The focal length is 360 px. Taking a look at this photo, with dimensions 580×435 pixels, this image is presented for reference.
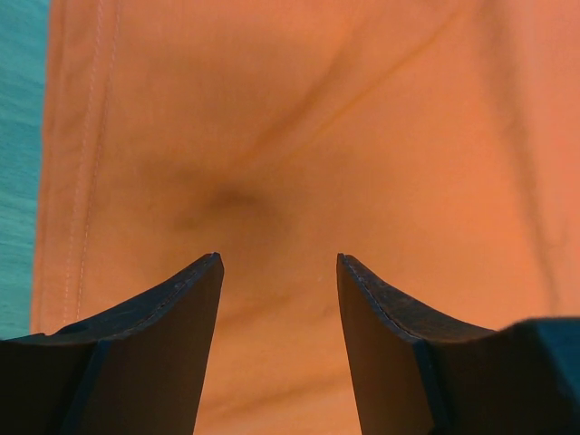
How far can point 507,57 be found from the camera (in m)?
0.171

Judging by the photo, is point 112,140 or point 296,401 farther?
point 296,401

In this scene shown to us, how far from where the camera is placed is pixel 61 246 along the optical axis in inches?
6.58

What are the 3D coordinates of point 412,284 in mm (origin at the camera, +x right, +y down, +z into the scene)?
(71, 36, 208)

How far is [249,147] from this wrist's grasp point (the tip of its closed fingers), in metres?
0.055

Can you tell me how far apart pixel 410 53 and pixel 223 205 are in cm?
11.3

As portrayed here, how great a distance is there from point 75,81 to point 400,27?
5.55 inches

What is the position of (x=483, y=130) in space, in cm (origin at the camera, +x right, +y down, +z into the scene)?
(9.9, -4.8, 18.2)

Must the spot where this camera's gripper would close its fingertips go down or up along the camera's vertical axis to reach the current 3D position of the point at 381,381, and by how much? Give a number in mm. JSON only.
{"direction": "down", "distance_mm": 19}

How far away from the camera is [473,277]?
214 mm

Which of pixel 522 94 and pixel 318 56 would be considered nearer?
pixel 318 56

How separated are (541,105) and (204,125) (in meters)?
0.172

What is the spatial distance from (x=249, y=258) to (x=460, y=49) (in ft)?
0.472

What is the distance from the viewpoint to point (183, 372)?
0.321 ft

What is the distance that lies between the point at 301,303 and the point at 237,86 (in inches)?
4.60

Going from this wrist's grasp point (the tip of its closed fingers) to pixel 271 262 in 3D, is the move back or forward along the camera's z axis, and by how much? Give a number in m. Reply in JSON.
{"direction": "forward", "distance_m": 0.037}

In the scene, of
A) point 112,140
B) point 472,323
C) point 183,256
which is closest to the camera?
point 112,140

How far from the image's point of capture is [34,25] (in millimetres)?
136

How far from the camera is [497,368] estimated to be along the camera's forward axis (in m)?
0.040

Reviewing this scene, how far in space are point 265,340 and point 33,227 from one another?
13.0cm

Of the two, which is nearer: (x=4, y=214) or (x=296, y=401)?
(x=4, y=214)

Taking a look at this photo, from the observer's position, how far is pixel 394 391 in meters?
0.068

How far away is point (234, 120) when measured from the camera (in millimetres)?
159

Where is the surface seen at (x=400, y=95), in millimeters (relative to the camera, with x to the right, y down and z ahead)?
(51, -61, 168)

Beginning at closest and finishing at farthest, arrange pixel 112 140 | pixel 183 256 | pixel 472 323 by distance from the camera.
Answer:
pixel 112 140, pixel 183 256, pixel 472 323

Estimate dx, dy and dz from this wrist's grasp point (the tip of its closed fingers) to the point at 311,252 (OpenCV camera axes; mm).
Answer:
(16, 0, 39)

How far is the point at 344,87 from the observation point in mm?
162
